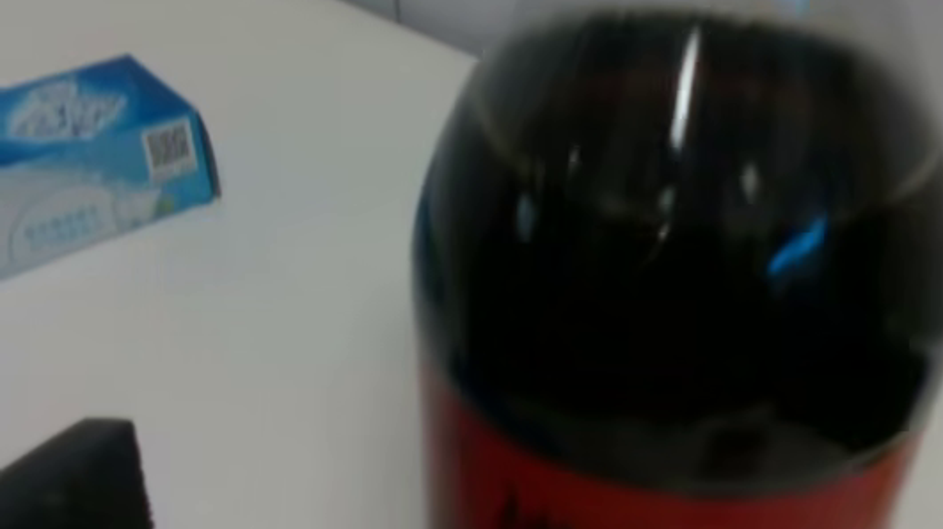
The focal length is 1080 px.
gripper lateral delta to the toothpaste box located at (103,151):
left: 0.159 meters
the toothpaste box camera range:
0.384 meters
